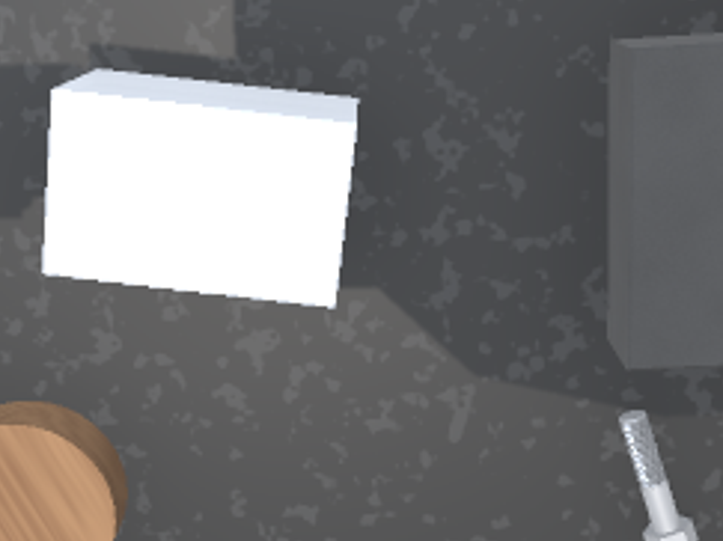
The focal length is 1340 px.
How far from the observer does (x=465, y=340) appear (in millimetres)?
386

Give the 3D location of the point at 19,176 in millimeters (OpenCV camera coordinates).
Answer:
(-97, -27, 376)

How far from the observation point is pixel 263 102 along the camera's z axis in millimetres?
336

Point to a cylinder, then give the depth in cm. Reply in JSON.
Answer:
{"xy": [25, 503], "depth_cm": 37.6}

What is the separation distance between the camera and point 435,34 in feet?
1.204

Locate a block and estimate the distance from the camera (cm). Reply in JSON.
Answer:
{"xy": [197, 185], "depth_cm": 31.9}

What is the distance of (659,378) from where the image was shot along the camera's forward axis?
0.389 metres

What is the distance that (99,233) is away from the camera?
12.67 inches

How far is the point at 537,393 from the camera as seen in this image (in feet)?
1.280

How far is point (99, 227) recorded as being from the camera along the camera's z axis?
0.321m

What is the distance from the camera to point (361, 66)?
36.9cm

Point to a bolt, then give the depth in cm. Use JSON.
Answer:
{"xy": [656, 491], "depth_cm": 38.6}

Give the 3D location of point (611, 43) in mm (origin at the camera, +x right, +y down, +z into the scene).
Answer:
(66, -60, 364)
